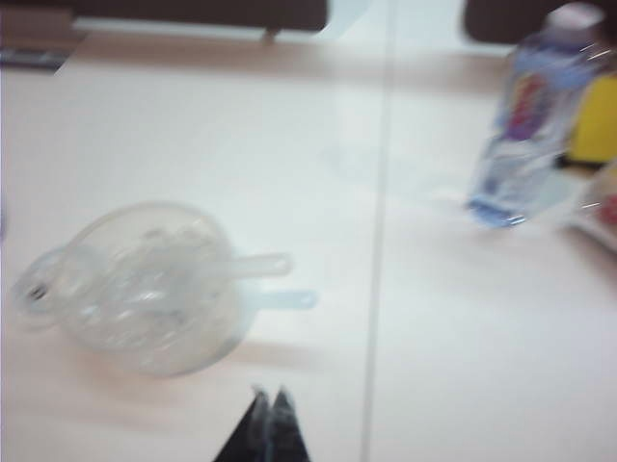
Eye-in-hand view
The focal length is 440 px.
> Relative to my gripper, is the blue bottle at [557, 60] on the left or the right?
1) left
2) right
2
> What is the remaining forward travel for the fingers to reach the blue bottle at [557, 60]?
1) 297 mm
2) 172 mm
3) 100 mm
1
